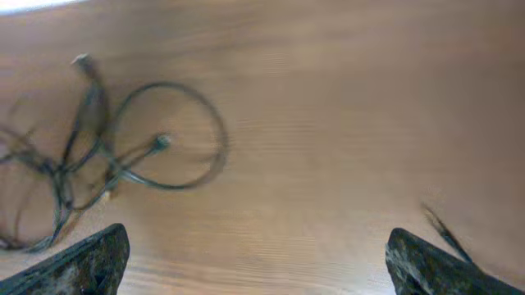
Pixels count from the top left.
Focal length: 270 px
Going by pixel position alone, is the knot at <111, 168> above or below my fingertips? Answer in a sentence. The knot at <111, 168> appears above the fingertips in the 2D image.
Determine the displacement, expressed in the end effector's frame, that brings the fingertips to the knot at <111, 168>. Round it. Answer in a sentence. Shift 0.21m left, 0.11m down and 0.25m forward.
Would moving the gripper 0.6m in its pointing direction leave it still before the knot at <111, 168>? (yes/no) No
